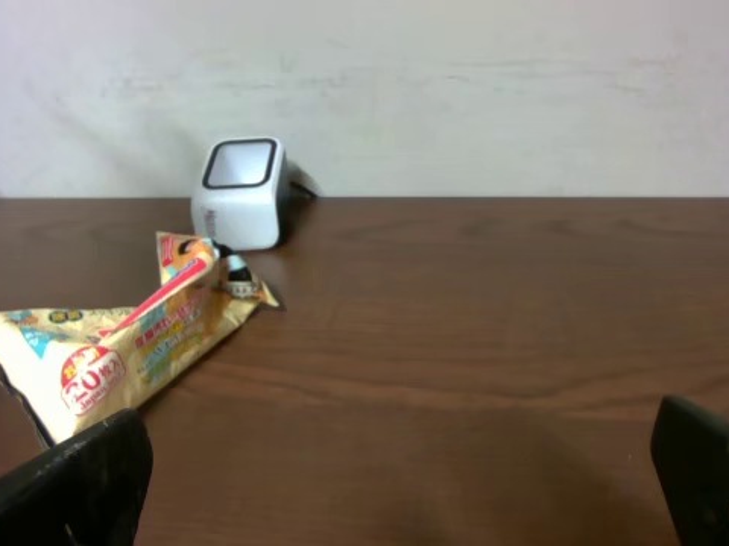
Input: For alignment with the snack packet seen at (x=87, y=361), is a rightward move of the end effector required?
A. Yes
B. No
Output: B.
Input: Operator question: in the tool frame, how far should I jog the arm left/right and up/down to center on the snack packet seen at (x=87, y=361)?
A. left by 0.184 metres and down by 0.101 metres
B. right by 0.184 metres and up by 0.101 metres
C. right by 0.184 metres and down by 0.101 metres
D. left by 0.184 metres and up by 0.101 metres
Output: A.
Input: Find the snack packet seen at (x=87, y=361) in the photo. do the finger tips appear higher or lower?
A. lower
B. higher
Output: A.
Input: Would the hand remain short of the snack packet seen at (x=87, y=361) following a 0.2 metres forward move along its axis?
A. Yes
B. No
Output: B.
